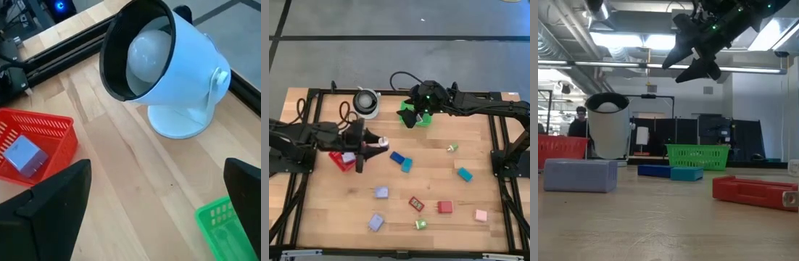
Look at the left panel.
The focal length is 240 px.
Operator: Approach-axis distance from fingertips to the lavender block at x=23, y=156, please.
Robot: approx. 9.2 inches
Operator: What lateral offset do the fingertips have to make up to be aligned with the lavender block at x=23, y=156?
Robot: 7.5 inches to the left
